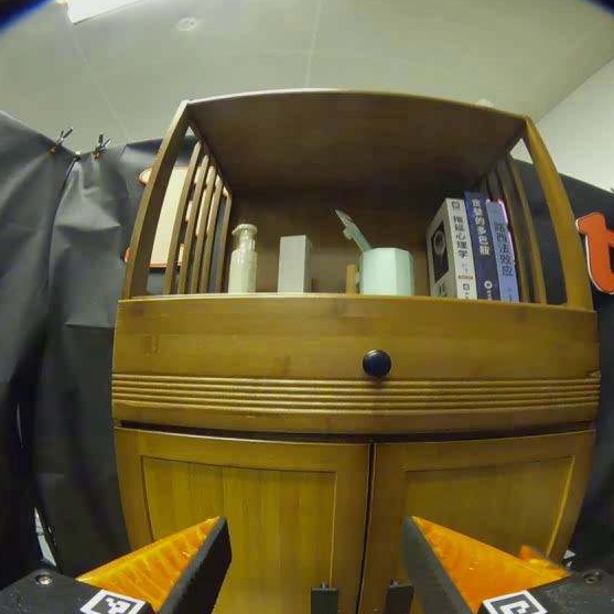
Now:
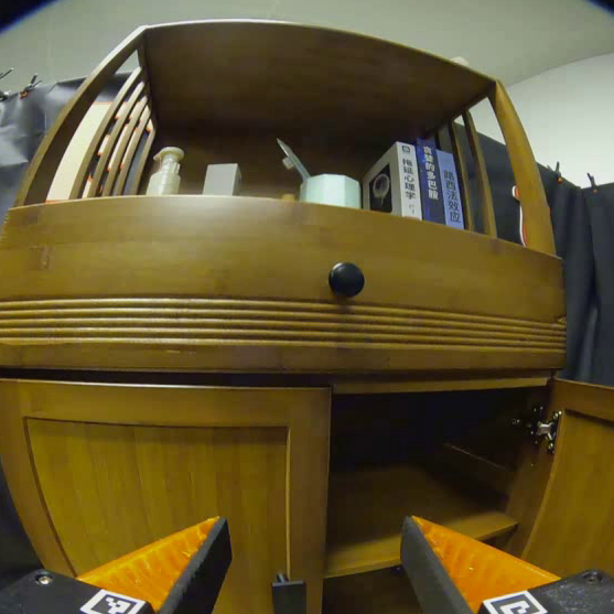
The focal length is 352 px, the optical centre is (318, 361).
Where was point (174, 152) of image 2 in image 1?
[248, 229]
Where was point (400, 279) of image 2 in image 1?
[428, 356]
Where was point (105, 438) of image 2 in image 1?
[201, 474]
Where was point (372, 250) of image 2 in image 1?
[402, 334]
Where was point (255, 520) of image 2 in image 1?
[307, 541]
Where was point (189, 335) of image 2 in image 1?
[262, 405]
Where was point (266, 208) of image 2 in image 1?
[316, 304]
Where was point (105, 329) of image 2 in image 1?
[201, 399]
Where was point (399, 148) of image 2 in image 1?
[449, 205]
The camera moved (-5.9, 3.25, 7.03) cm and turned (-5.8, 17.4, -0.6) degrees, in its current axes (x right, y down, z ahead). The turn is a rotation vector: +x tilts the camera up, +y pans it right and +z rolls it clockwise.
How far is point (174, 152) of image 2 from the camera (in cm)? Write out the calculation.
Same point in image 1: (248, 229)
Lens distortion: too large to triangulate
Depth ≈ 40.3 cm
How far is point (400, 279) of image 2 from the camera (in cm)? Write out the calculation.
Same point in image 1: (428, 356)
Lens distortion: too large to triangulate
Depth ≈ 25.5 cm
